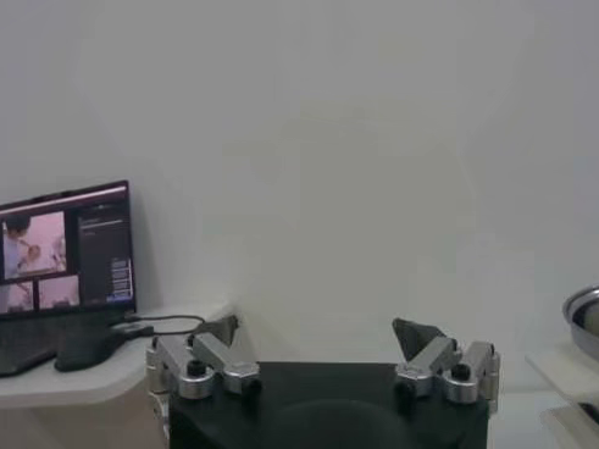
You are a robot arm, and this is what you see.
> Point to a laptop. Write "NOT_FOUND" for anything that's not in the picture.
62,261
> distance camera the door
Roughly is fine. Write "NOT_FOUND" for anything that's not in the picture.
NOT_FOUND
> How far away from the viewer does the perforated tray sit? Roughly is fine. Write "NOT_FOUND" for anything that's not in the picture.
NOT_FOUND
